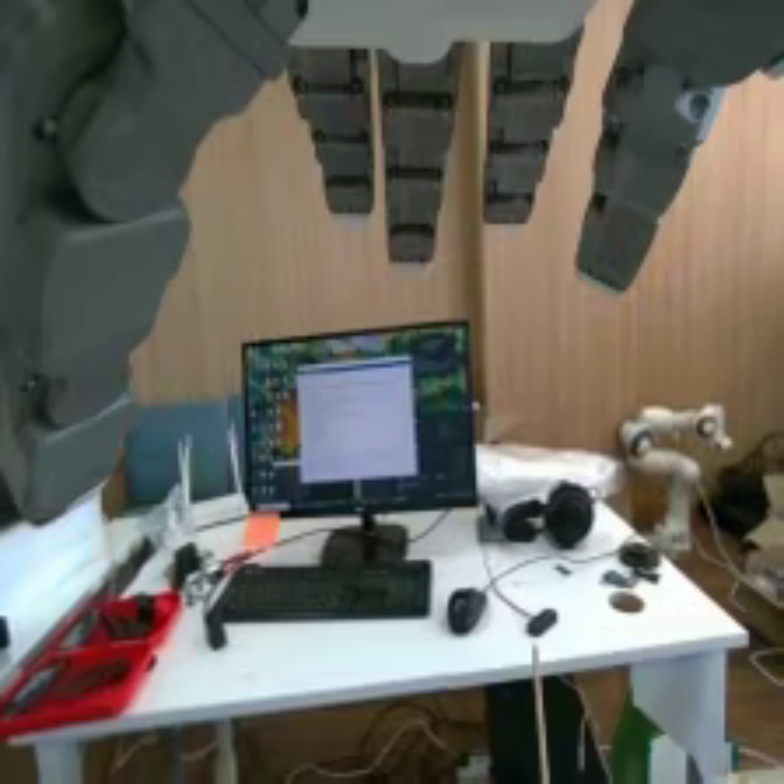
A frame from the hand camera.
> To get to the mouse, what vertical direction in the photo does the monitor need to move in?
down
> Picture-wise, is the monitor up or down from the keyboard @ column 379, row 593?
up
